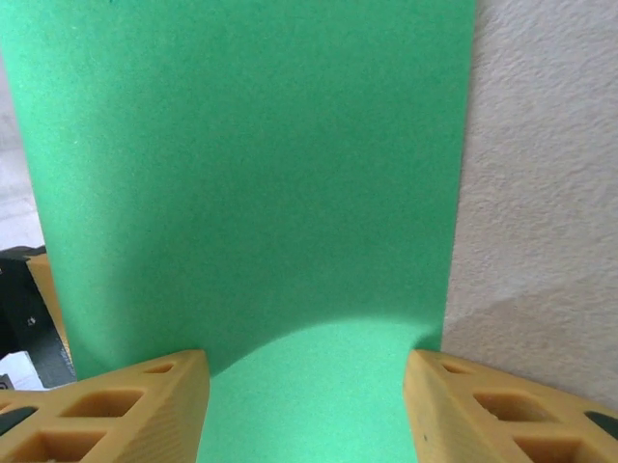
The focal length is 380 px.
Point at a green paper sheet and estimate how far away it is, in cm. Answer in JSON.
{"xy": [243, 161], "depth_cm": 7.6}
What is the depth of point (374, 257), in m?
0.080
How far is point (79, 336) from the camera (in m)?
0.095
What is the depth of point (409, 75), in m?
0.065
